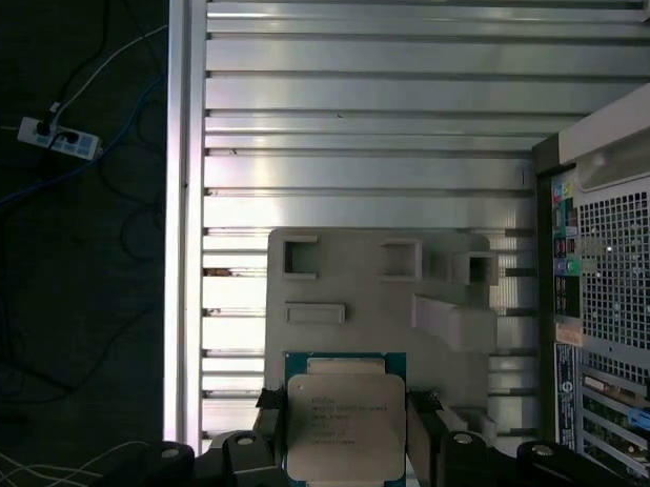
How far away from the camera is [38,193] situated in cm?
121.1

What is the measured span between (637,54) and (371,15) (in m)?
0.277

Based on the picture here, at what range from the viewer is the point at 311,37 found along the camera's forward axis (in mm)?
422

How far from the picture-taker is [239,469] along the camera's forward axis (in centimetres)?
9.0

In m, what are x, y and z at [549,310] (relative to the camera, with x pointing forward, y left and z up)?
(0.395, -0.214, -0.064)

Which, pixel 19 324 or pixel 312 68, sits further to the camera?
pixel 19 324

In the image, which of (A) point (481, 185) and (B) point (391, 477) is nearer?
(B) point (391, 477)

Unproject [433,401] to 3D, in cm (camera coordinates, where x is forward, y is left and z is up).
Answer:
(13.9, -3.7, -5.3)

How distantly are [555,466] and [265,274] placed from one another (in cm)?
33.4

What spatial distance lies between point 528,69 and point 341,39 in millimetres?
194

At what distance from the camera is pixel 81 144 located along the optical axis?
1215 mm

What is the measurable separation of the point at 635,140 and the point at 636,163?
17 mm

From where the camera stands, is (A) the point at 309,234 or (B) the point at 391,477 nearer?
(B) the point at 391,477

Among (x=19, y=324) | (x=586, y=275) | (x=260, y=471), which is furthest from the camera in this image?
(x=19, y=324)

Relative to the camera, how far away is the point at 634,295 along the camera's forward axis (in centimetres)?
29.7

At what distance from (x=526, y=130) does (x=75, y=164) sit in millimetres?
1244

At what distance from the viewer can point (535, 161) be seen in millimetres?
403

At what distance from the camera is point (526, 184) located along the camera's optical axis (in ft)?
1.373

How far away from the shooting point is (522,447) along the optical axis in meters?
0.104

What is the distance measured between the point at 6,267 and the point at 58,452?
56.3 centimetres

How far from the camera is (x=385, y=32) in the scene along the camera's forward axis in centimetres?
42.4

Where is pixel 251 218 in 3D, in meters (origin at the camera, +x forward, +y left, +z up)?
(0.411, 0.072, 0.025)

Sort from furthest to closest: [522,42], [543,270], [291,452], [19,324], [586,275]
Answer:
[19,324]
[522,42]
[543,270]
[586,275]
[291,452]
